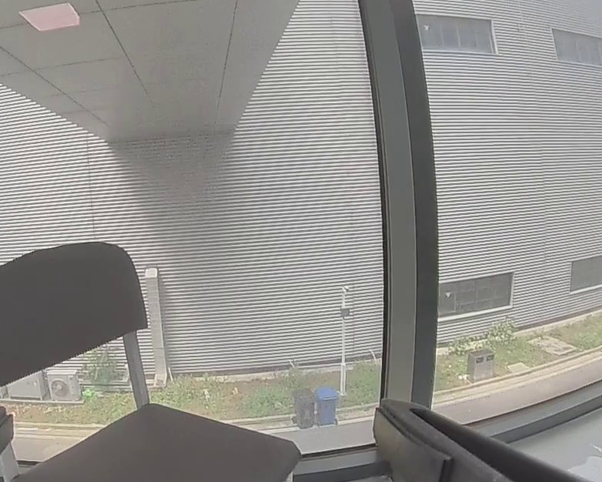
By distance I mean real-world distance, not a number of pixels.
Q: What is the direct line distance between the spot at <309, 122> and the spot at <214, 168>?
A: 28.0 cm
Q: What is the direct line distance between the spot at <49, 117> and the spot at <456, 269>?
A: 123.4 cm
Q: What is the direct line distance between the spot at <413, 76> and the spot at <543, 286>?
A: 83.8 cm
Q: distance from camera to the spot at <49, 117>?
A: 87.4 cm
